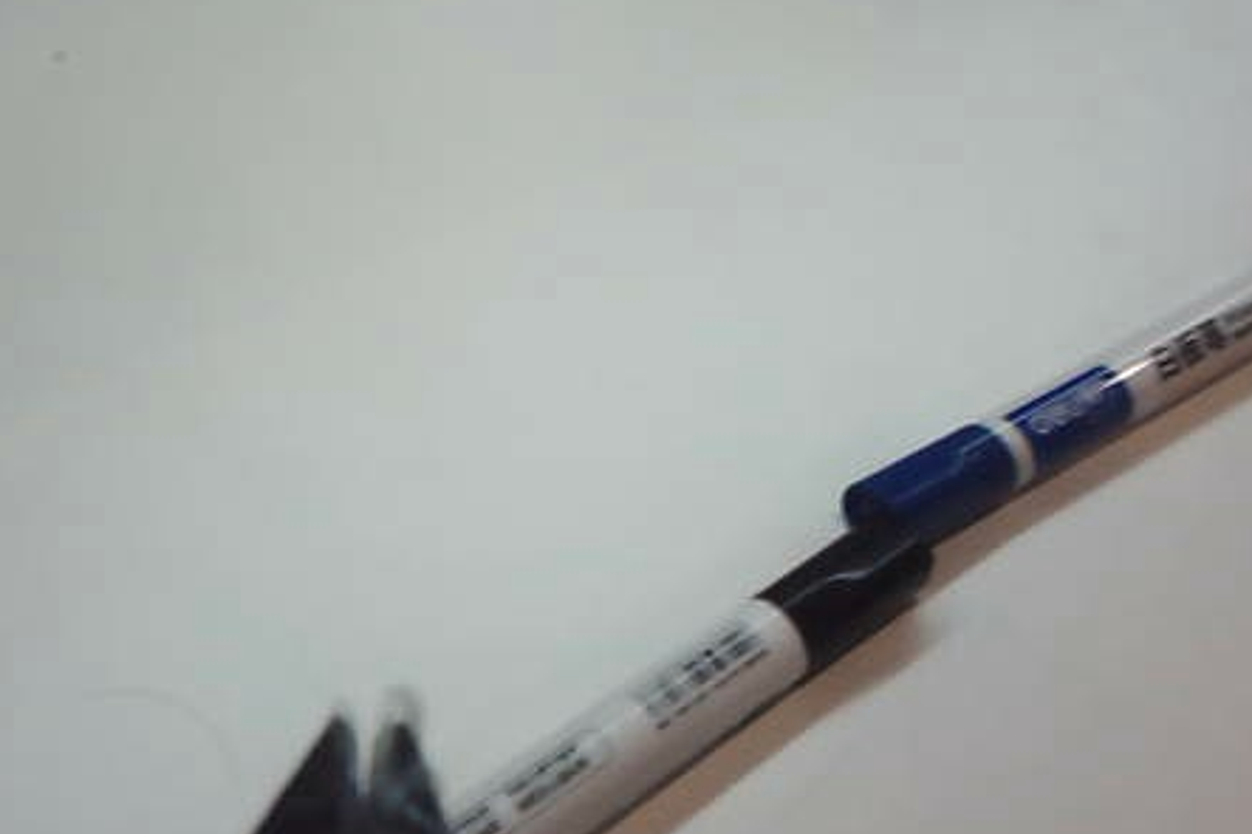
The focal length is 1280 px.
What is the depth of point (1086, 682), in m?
0.218
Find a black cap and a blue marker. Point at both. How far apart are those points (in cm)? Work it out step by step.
Black cap: at (840, 595), depth ≈ 22.0 cm
Blue marker: at (959, 479), depth ≈ 23.7 cm
Gap across the image ≈ 3.2 cm
Depth gap = 23.7 − 22.0 = 1.7 cm
Distance = √(gap across the image² + depth gap²) = √(3.2² + 1.7²) = 3.6 cm
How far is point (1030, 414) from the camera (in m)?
0.247
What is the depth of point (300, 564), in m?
0.237
